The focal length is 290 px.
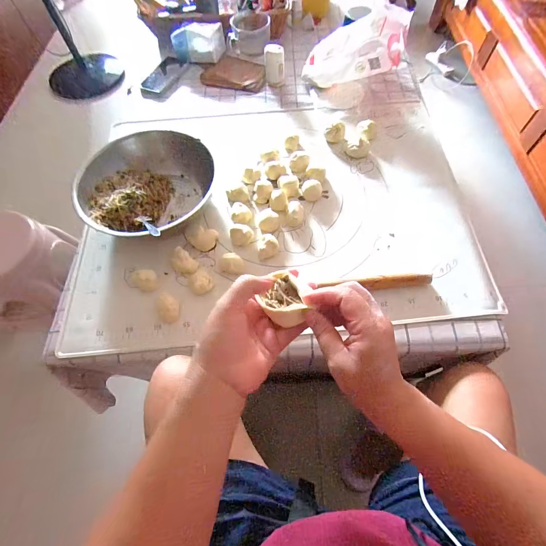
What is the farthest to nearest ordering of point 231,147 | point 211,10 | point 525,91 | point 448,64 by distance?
point 448,64 → point 525,91 → point 211,10 → point 231,147

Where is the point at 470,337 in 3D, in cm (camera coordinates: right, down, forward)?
(33.7, 11.0, 47.3)

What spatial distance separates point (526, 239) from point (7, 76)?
2.507 metres

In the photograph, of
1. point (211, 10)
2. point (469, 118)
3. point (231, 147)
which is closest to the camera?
point (231, 147)

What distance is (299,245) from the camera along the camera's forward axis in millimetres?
585

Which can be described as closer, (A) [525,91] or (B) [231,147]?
(B) [231,147]

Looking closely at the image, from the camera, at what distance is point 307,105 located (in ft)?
2.568

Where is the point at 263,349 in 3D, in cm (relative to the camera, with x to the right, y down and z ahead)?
(-0.9, 7.6, 28.4)

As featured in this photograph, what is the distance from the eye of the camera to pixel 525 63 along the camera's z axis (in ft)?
3.669

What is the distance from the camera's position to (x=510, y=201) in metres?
1.216

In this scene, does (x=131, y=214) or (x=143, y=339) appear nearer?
(x=143, y=339)

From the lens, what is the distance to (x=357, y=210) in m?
0.611

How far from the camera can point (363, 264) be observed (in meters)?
0.561

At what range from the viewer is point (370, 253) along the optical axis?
1.869 feet

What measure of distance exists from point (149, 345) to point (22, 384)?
1.097 metres

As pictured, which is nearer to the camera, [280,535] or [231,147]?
[280,535]

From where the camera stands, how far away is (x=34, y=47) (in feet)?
5.906

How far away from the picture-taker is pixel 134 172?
640 millimetres

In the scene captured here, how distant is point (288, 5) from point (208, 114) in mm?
500

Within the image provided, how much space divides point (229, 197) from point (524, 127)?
1.240 metres

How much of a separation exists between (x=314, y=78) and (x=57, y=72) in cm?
162.2

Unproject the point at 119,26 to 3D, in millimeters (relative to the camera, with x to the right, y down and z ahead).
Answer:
(-902, -1450, 1899)

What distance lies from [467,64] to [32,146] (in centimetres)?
226.0
